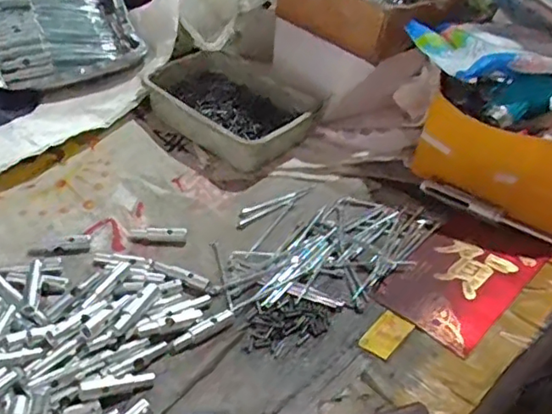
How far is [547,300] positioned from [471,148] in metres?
0.151

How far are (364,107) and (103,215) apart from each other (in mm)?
328

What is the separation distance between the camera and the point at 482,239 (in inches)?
21.48

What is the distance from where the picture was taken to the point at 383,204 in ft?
1.890

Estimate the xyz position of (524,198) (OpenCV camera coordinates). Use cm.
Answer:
(23.3, -0.8, 55.6)

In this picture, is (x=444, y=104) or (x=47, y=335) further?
(x=444, y=104)

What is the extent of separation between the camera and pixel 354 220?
0.549m

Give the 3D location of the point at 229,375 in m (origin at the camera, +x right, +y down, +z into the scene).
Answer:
(-0.033, 0.120, 0.410)

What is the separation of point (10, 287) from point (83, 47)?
361mm

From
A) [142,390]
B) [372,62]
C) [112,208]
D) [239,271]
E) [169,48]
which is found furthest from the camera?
[169,48]

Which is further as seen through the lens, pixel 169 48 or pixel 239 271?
pixel 169 48

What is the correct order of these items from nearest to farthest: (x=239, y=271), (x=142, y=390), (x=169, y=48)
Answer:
(x=142, y=390)
(x=239, y=271)
(x=169, y=48)

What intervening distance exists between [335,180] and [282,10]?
20.6 cm

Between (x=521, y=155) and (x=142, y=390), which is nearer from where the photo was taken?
(x=142, y=390)

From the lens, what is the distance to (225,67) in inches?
27.78

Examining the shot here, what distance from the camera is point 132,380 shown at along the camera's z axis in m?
0.391

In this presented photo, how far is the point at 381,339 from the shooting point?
1.453ft

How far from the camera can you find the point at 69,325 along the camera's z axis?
40.4cm

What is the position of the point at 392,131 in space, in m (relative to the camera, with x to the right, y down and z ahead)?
(0.129, -0.084, 0.650)

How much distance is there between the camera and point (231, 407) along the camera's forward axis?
0.389 metres

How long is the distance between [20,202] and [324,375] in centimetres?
32.0

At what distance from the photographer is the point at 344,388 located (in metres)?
0.410

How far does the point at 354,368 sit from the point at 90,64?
457 mm
